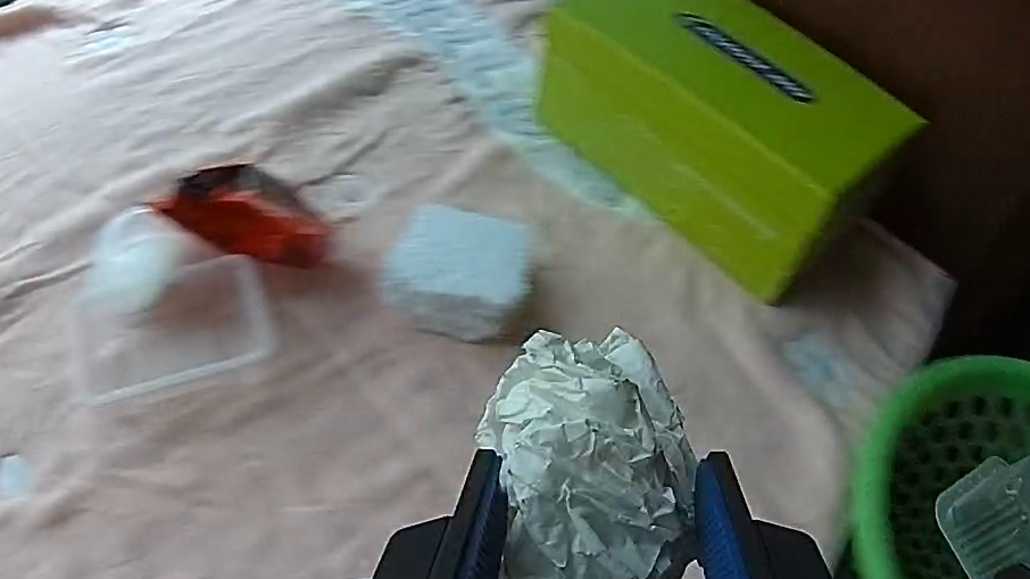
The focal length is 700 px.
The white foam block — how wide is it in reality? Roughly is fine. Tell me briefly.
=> 0.07 meters wide.
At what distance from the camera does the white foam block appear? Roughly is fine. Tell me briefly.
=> About 0.32 meters.
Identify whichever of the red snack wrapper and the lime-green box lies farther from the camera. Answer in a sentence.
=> My answer is the lime-green box.
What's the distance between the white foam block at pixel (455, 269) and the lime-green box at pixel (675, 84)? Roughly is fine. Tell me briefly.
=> Looks like 0.15 meters.
